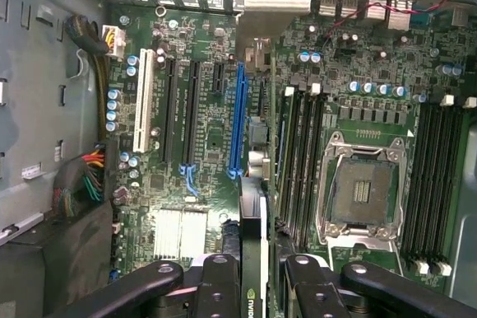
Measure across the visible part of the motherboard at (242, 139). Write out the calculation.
True size ≈ 31.4 cm
Opposite edges: (110, 133), (463, 150)
Size in pixels = √((463 - 110)² + (150 - 133)²) = 353 px
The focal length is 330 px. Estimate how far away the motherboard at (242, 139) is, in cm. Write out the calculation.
Distance from the camera = focal length × true size / size in pixels = 330 × 31.4 / 353 = 29.4 cm
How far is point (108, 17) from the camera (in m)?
0.274
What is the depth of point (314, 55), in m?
0.273
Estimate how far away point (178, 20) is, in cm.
27.7
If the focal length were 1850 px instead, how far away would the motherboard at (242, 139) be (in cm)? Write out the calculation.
Distance from the camera = focal length × true size / size in pixels = 1850 × 31.4 / 353 = 164.6 cm
